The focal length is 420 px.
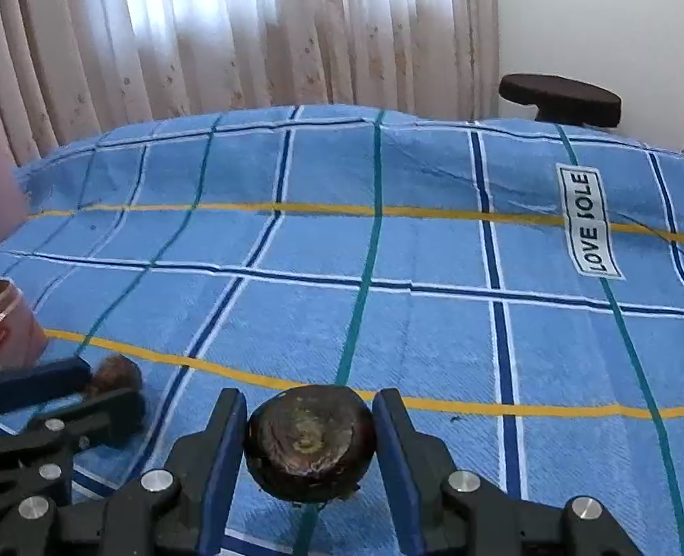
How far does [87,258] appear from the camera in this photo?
0.989ft

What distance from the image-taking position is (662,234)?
0.818 ft

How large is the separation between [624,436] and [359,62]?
5.163 feet

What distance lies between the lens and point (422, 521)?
0.070m

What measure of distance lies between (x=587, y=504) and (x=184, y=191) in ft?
1.200

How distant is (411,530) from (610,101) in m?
2.029

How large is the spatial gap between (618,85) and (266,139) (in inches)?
89.57

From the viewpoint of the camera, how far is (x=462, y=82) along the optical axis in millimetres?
1948

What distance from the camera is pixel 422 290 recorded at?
0.237 meters

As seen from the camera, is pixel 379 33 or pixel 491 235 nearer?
pixel 491 235

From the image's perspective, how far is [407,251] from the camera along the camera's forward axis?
0.267m

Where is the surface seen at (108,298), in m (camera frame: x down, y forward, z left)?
(0.013, 0.252, 0.157)

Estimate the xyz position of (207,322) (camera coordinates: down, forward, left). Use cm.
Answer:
(2.5, 22.6, 7.5)

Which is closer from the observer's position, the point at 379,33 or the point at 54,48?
the point at 54,48

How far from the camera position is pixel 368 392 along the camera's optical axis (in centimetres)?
18.2

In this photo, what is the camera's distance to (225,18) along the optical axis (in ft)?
3.407

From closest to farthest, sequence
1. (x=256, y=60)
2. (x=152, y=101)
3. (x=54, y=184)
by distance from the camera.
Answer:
(x=54, y=184) → (x=152, y=101) → (x=256, y=60)

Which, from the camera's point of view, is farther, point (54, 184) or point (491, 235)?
point (54, 184)

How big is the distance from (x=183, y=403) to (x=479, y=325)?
15.2cm

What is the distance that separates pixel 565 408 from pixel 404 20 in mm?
1818

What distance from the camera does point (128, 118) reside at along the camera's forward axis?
957mm

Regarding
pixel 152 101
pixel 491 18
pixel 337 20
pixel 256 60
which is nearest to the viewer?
pixel 152 101

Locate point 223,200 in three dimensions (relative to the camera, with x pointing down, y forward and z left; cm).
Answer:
(-6.6, 33.8, 9.8)
